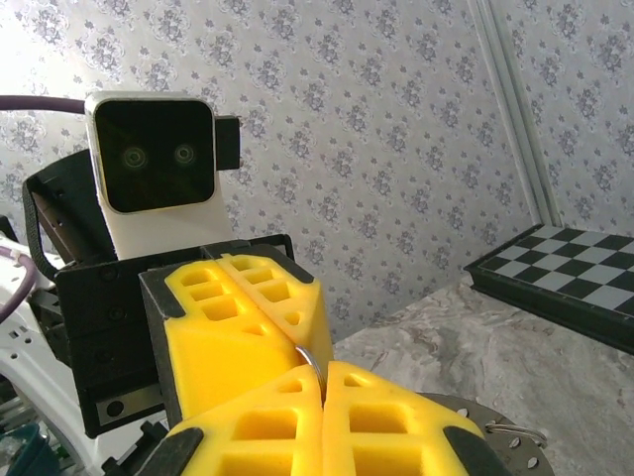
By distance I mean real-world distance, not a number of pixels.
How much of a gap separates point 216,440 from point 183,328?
0.05 m

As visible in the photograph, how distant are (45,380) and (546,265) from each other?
672mm

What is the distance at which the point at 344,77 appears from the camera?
69.6 cm

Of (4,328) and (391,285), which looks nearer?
(4,328)

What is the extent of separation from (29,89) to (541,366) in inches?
33.25

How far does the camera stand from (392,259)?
2.554 ft

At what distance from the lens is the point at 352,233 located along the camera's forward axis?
75.2cm

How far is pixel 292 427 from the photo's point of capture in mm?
71

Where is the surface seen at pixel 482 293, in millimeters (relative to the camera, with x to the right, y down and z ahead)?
(287, 95, 673)

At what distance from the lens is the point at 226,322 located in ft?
0.34

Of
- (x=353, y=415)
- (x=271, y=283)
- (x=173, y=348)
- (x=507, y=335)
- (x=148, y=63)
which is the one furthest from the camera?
(x=148, y=63)

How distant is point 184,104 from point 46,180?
0.10 metres

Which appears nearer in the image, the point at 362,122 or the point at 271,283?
the point at 271,283

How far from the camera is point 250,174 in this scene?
2.281ft

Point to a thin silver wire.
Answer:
(309,359)

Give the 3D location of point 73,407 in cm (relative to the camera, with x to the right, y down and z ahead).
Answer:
(-25.2, 17.4, 39.4)

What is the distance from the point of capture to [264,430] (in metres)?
0.07

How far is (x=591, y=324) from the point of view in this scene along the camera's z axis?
0.47 meters
